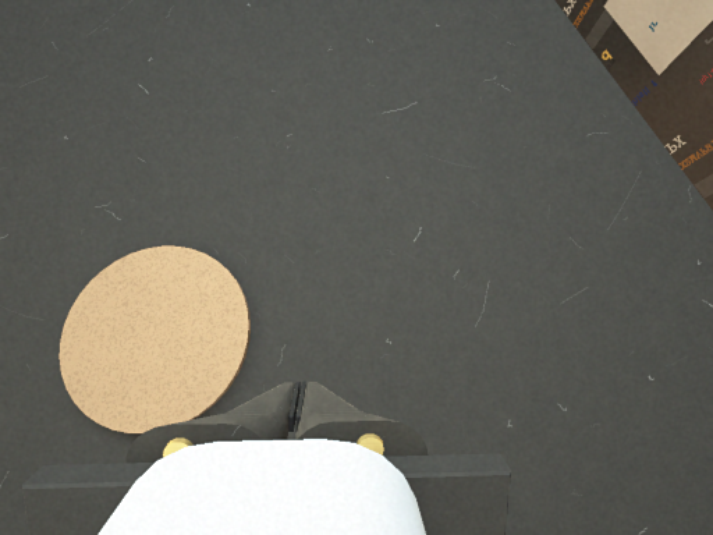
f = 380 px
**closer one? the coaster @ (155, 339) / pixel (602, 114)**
the coaster @ (155, 339)

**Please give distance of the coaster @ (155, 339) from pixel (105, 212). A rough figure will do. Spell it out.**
seventy-six millimetres

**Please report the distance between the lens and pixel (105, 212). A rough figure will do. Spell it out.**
one hundred ninety-six millimetres

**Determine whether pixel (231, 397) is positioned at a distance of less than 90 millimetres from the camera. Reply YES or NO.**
NO

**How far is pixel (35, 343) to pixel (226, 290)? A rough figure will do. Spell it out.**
ninety-one millimetres

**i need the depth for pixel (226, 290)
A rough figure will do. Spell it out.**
one hundred eighty millimetres

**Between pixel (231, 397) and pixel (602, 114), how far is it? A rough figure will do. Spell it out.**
two hundred forty-nine millimetres

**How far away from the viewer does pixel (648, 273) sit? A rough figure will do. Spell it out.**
one hundred eighty-seven millimetres

